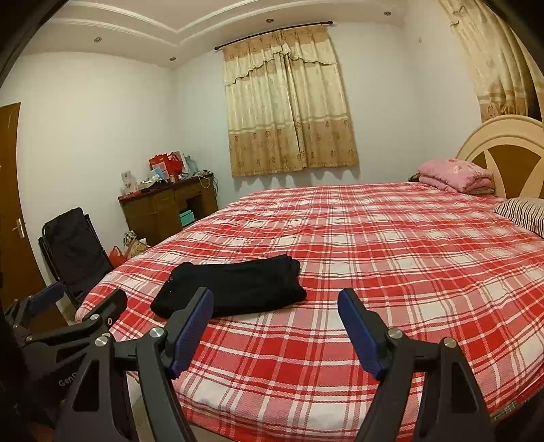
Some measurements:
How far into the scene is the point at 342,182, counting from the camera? Close to 230.5 cm.
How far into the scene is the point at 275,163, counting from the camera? Close to 237.4 cm.
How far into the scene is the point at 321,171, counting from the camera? Close to 232.7 cm.
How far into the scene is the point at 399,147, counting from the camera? Close to 194.3 cm.
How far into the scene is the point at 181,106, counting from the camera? Close to 246.4 cm.
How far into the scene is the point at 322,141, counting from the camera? Close to 215.2 cm.
